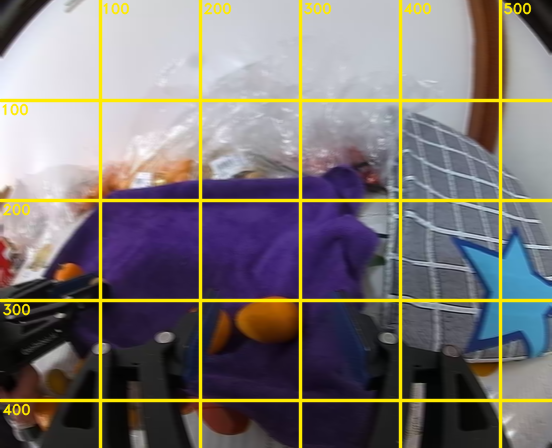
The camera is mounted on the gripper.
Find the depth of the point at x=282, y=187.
0.247 m
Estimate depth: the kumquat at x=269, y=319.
0.131 m
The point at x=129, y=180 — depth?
0.345 m
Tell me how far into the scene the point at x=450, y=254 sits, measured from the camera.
0.158 m
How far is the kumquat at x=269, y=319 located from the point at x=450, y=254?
0.166 m
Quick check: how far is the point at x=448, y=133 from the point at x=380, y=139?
0.148 m
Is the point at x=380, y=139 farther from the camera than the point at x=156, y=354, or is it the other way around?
the point at x=380, y=139
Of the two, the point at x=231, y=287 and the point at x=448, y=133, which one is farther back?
the point at x=448, y=133
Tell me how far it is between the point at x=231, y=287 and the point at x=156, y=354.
0.122 m
